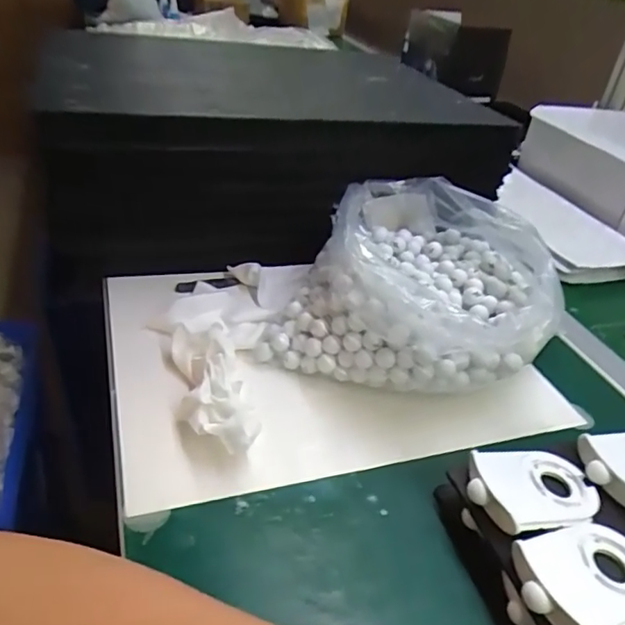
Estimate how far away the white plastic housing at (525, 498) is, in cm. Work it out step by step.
Endpoints: (467, 494), (599, 494)
Real size ≈ 8.4 cm
Apparent size = 599 - 467 = 132 px
Focal length ≈ 550 px
Depth = focal length · real size / apparent size = 550 · 8.4 / 132 = 35.0 cm
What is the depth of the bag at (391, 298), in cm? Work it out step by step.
Endpoints: (268, 325), (558, 325)
Real size ≈ 26.6 cm
Apparent size = 558 - 268 = 290 px
Depth = focal length · real size / apparent size = 550 · 26.6 / 290 = 50.4 cm
